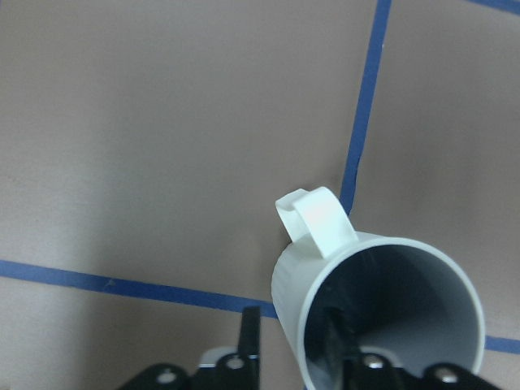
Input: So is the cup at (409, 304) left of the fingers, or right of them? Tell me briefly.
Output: right
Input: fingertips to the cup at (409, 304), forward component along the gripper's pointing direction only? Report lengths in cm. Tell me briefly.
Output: The cup at (409, 304): 4.9 cm.
